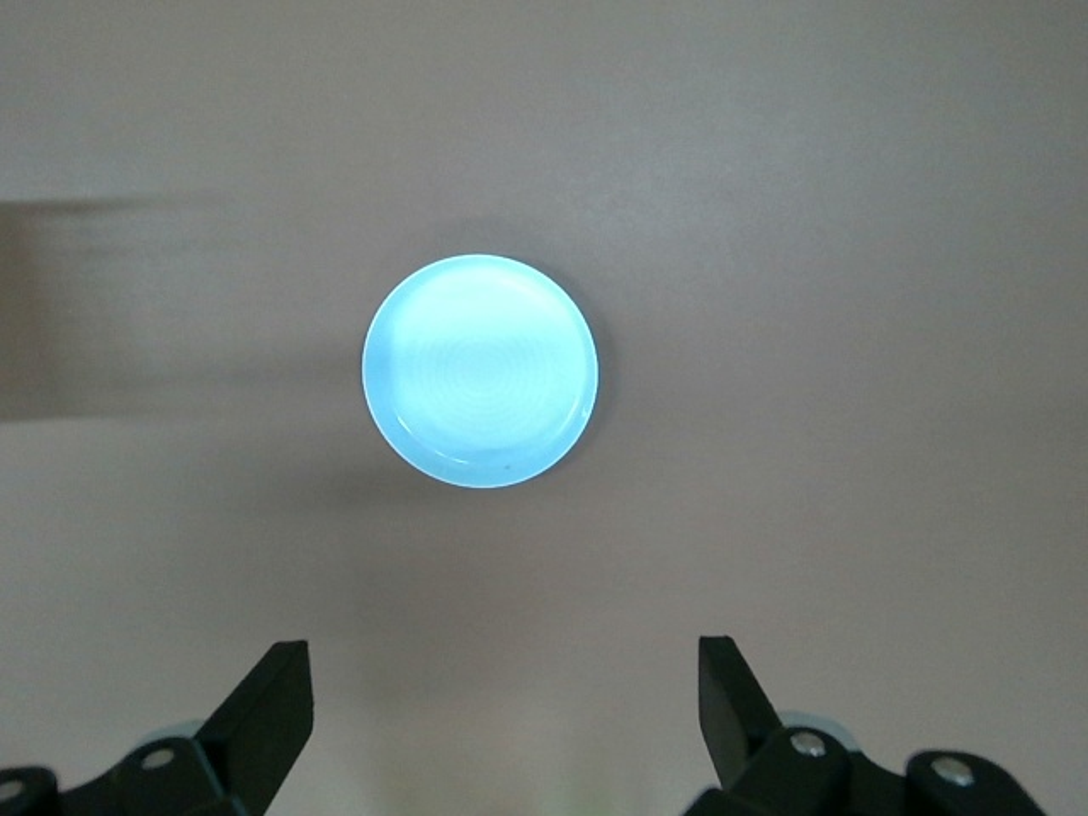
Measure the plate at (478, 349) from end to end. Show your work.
Actual span ≈ 18.6 cm
Edge pixels: (362, 371), (597, 371)
Span in the image = 597 − 362 = 235 px
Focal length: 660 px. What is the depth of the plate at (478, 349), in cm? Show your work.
Distance from the camera = focal length × actual span / span in the image = 660 × 18.6 / 235 = 52.2 cm
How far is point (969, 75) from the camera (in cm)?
47.4
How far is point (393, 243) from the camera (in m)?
0.510
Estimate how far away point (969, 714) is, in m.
0.590
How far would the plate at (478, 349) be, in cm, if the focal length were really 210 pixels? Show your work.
Distance from the camera = focal length × actual span / span in the image = 210 × 18.6 / 235 = 16.6 cm
